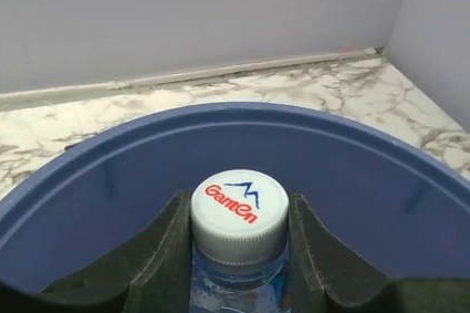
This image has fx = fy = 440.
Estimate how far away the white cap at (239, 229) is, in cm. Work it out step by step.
Real span ≈ 3.3 cm
Edge pixels: (239, 169), (239, 271)
Span in the image = 271 - 169 = 102 px
Distance from the camera = focal length × real span / span in the image = 440 × 3.3 / 102 = 14.2 cm
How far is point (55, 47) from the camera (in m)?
0.592
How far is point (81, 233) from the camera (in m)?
0.202
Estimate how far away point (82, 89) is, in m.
0.635
